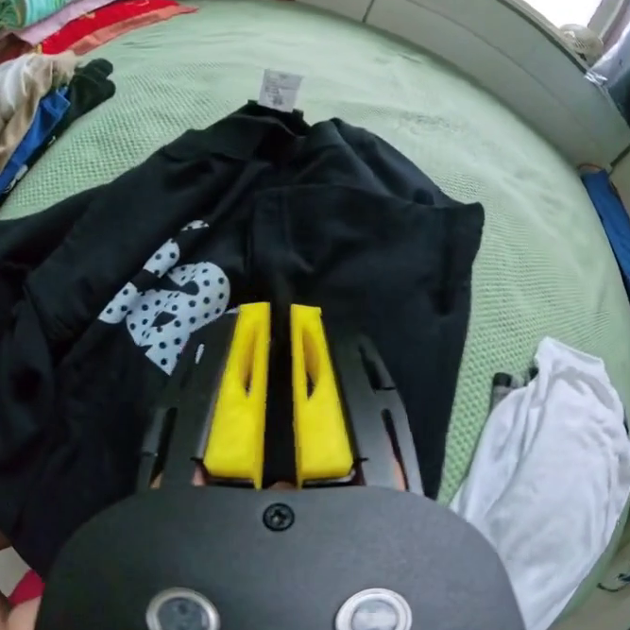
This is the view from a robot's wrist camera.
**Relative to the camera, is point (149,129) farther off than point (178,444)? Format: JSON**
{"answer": true}

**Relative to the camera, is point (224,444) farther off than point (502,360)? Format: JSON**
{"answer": false}

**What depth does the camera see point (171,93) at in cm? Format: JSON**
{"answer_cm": 25.2}

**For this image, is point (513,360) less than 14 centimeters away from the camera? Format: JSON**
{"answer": false}

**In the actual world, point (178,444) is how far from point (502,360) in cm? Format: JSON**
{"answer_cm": 27.3}

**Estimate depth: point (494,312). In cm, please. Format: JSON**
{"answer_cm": 24.3}

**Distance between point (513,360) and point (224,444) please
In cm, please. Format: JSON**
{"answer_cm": 28.1}

